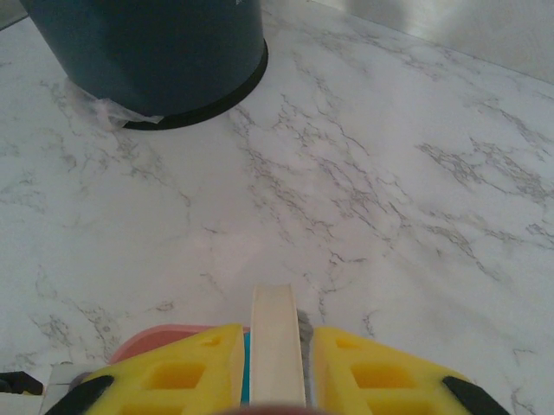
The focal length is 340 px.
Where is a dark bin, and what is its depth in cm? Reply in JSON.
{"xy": [183, 60], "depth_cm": 30.3}
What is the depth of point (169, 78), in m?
0.31
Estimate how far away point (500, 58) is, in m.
0.39
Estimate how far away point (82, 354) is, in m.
0.24
